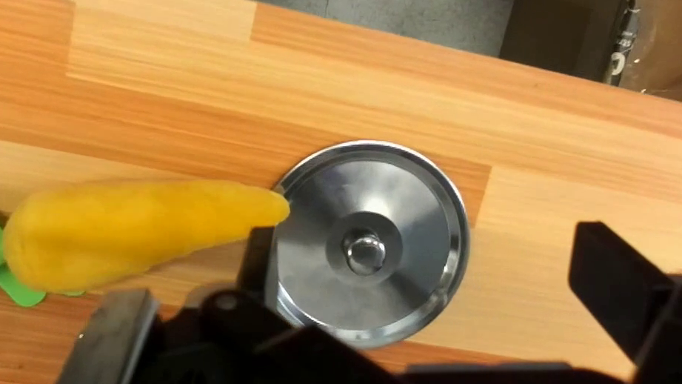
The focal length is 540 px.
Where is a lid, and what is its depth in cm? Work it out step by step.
Location: (372, 288)
Edges: (372, 141), (372, 348)
Span in the image = 348 - 141 = 207 px
Actual span ≈ 9.9 cm
Distance from the camera = focal length * actual span / span in the image = 540 * 9.9 / 207 = 25.8 cm
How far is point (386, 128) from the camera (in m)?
0.245
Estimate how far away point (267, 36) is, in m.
0.232
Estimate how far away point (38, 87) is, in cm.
22.4
